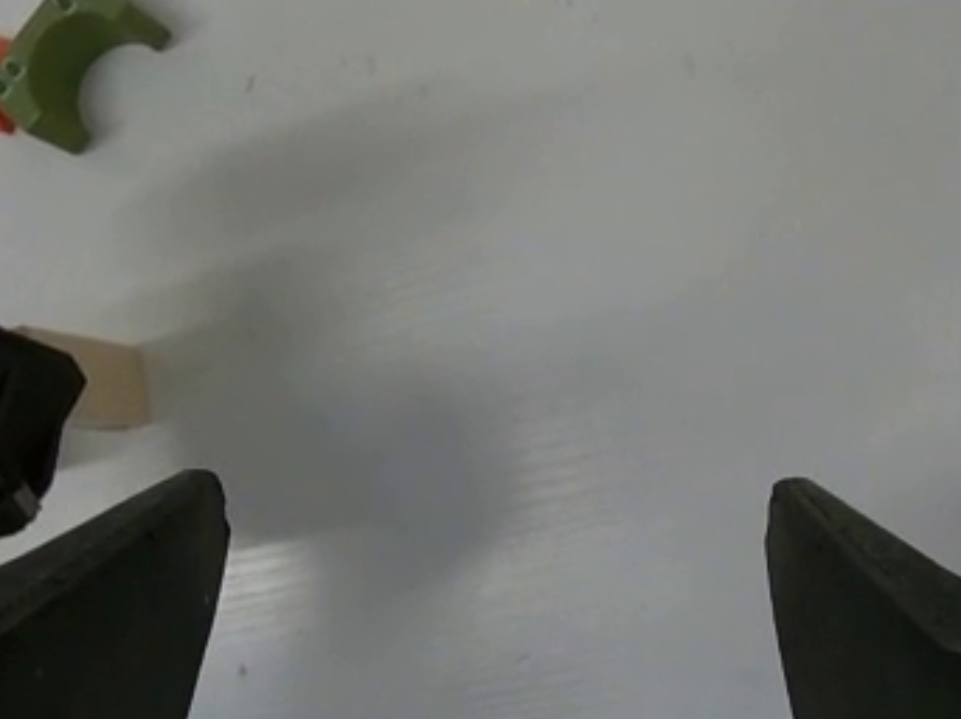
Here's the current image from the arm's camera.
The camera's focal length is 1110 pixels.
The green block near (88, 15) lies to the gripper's left.
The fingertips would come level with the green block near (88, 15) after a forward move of 26 centimetres.
